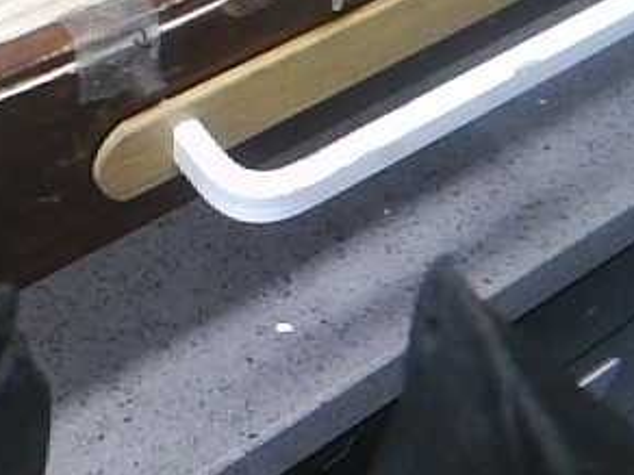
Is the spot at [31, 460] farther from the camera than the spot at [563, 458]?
Yes
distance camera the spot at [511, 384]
About 3.9 in from the camera.
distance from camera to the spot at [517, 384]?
Approximately 3.8 in.
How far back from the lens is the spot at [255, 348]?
Approximately 15.4 in.
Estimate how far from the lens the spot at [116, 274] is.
Depth: 15.8 in.
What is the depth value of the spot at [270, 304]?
I'd estimate 15.7 in.
